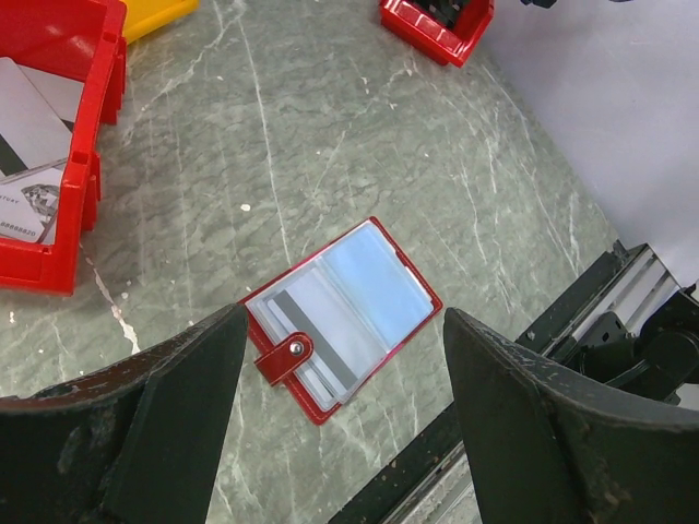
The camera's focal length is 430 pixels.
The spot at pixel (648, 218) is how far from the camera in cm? That's 60.6 centimeters.
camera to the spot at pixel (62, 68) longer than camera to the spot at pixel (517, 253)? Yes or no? no
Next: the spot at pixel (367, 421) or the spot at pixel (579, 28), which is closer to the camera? The spot at pixel (367, 421) is nearer.
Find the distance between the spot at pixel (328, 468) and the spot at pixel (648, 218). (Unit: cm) 58.1 centimeters
